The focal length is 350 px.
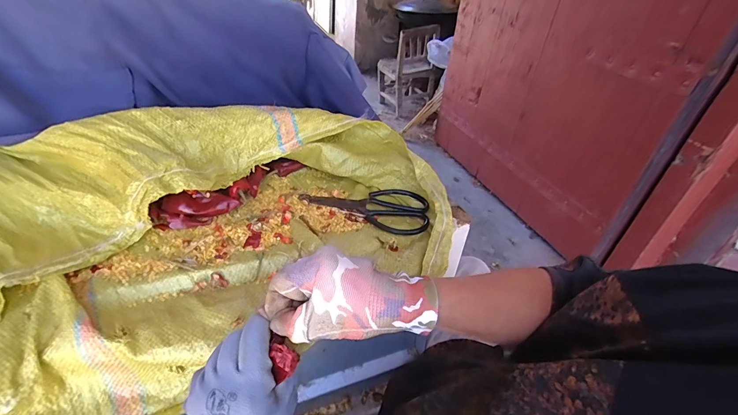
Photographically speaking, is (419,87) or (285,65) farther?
(419,87)

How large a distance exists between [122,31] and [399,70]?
6.689ft

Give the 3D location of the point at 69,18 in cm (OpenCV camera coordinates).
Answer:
(-41.1, -26.0, 48.4)

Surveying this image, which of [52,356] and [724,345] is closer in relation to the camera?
[724,345]

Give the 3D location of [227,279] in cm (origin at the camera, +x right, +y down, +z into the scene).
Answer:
(-16.4, 8.3, 40.9)

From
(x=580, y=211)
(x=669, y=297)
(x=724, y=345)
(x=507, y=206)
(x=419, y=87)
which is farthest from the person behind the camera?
(x=419, y=87)

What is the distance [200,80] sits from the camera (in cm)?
54.2

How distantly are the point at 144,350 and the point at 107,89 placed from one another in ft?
1.260

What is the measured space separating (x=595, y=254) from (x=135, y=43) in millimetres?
1343

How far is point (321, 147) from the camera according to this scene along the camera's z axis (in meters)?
0.549

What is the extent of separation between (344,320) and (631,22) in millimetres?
1209

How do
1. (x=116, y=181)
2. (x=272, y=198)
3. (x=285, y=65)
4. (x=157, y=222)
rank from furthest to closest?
(x=285, y=65)
(x=272, y=198)
(x=157, y=222)
(x=116, y=181)

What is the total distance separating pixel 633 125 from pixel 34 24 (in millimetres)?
1371

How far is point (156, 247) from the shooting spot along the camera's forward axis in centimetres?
42.9

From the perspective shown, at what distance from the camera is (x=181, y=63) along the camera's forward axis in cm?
52.5

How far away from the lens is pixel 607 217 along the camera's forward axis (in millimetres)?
1137

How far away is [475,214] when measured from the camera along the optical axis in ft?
5.147

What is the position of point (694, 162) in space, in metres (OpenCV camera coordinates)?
(0.840, -0.117, 0.912)

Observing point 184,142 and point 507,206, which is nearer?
point 184,142

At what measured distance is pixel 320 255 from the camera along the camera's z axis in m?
0.276

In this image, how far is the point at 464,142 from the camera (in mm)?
1823

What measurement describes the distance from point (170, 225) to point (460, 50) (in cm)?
172.0

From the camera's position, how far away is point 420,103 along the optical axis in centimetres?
262.8
